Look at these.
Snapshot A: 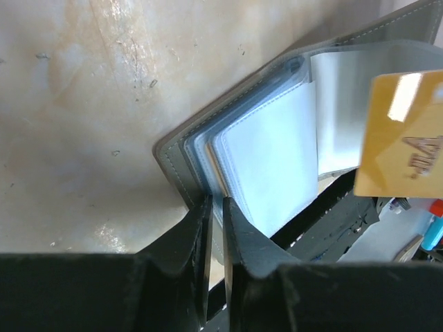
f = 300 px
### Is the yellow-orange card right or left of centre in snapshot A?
right

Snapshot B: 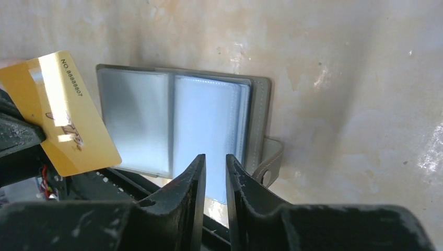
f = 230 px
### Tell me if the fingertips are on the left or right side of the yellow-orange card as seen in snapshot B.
right

